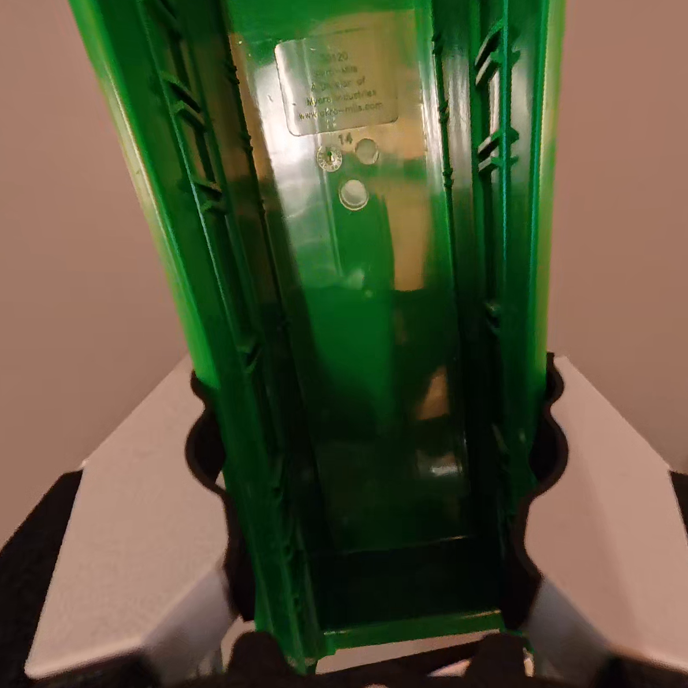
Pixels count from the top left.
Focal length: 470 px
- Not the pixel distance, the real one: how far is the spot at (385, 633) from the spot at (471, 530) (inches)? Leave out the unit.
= 2.3
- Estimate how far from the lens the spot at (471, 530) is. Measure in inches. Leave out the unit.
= 8.0
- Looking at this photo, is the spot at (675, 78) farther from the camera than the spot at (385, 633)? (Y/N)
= Y
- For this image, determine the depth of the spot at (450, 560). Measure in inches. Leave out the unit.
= 7.7
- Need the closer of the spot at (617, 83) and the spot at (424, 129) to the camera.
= spot at (424, 129)
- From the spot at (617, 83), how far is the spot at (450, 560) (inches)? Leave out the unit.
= 11.3
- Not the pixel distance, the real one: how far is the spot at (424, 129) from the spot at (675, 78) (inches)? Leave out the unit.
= 8.5
